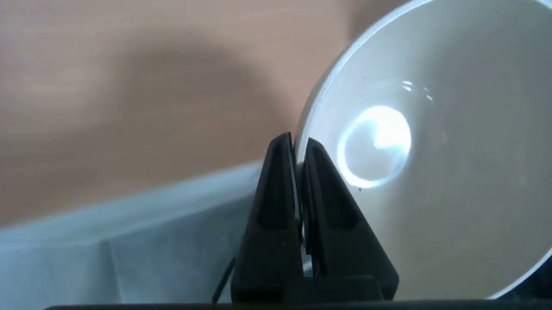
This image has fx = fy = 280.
Q1. How far are the spot at (501, 208) and the spot at (468, 54) from each other (cm)? Return JSON.
A1. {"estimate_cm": 8.4}

Q2. Work out how far the spot at (501, 208) is from the camera's viewpoint. Give it in cm. Return JSON.
A2. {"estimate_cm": 15.2}

Q3. What depth does the camera see the spot at (77, 151) at (cm)? Return JSON.
A3. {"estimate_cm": 19.3}

Q4. From this vantage point, how far off is the spot at (519, 167) (cm)? Return JSON.
A4. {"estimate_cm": 15.0}

Q5. Does the camera see the spot at (197, 72) from a shorter distance than the spot at (434, 129)? Return JSON.
A5. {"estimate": false}

Q6. For this image, determine the depth of the spot at (468, 54). Give it in cm. Return JSON.
A6. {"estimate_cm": 14.1}

Q7. Camera distance of the spot at (498, 197) (cm)? Return JSON.
A7. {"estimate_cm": 15.3}

Q8. What's the distance between the spot at (434, 129) and the spot at (197, 72) (cm)? Return JSON.
A8. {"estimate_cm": 18.4}

